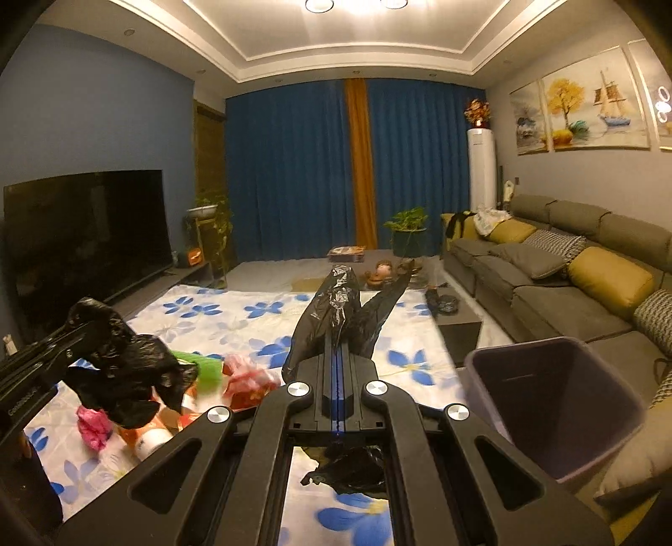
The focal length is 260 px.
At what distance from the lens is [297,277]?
2800 mm

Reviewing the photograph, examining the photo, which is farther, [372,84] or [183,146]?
[372,84]

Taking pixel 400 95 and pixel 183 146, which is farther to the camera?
pixel 400 95

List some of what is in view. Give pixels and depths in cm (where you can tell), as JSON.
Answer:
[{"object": "dark low table", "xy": [458, 328], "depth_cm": 93.9}, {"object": "grey sofa", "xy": [570, 313]}, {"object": "red-and-white wrapper", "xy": [248, 380]}, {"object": "grey-purple bin", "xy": [559, 403]}, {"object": "large TV", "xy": [84, 227]}, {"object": "bag", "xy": [336, 303], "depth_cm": 12.9}]

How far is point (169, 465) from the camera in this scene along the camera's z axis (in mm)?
43

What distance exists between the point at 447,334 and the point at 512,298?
0.696 meters

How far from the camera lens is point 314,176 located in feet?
10.381

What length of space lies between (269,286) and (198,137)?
1972 millimetres

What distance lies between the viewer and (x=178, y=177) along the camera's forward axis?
215.4 cm

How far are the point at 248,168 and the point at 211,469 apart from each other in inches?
143.39

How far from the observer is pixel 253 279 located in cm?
283.8

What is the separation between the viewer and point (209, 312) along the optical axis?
0.609 metres

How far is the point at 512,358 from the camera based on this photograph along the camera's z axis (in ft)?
1.004

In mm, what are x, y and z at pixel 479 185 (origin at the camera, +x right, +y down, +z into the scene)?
(1809, -1106, 2722)

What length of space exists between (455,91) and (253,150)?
2901mm

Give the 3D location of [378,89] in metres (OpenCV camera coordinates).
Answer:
(0.583, -2.412, 2.720)

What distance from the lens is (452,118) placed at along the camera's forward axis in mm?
2736

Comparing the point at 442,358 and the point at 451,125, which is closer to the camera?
the point at 442,358
